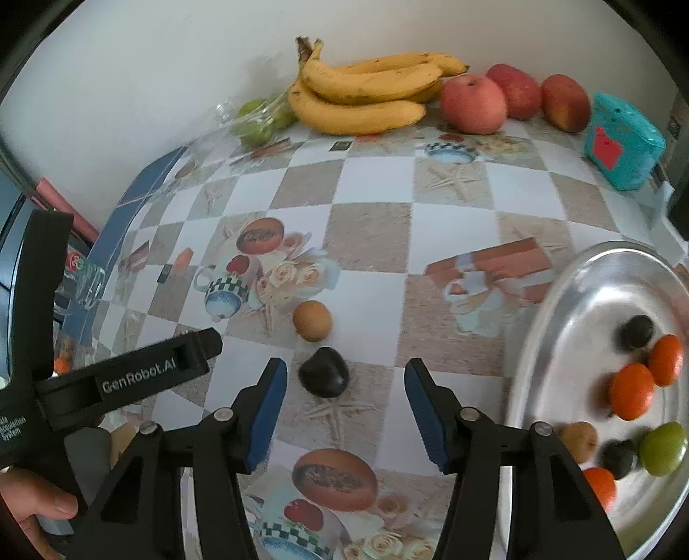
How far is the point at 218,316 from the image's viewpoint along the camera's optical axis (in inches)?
7.98

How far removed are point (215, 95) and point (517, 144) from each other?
487 mm

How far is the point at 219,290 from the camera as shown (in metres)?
0.214

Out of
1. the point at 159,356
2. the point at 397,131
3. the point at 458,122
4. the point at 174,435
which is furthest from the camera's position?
the point at 397,131

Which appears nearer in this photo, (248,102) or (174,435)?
(174,435)

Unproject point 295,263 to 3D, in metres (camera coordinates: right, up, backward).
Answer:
(-0.036, 0.025, -0.200)

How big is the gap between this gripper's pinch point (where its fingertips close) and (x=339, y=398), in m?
0.033

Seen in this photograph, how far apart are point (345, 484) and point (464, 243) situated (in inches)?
6.80

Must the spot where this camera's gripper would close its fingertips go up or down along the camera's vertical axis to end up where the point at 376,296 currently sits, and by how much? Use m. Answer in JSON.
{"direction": "up", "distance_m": 0.036}

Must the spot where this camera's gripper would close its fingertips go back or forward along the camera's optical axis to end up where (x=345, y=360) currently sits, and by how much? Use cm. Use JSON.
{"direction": "forward", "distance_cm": 3.0}

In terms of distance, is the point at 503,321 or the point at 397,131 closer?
the point at 503,321

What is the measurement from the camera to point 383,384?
147 mm

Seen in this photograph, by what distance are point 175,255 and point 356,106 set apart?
261mm

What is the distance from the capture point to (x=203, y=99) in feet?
1.133

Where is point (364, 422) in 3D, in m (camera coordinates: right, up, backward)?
(0.013, -0.073, -0.140)

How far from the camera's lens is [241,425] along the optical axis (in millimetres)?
73

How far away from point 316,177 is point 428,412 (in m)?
0.223

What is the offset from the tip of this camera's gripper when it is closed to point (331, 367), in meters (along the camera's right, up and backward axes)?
(-0.007, -0.002, -0.011)

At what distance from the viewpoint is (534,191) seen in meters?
0.167

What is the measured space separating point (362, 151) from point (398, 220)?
10.1 cm

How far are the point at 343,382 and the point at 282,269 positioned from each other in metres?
0.104

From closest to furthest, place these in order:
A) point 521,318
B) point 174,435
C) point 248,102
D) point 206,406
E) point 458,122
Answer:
point 174,435 < point 521,318 < point 206,406 < point 458,122 < point 248,102

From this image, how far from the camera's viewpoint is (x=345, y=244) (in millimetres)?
193

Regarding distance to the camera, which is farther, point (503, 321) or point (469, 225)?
point (469, 225)

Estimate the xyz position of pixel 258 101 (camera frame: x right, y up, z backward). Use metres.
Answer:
(-0.137, 0.313, -0.325)

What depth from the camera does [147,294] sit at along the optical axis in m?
0.249

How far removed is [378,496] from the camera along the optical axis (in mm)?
118
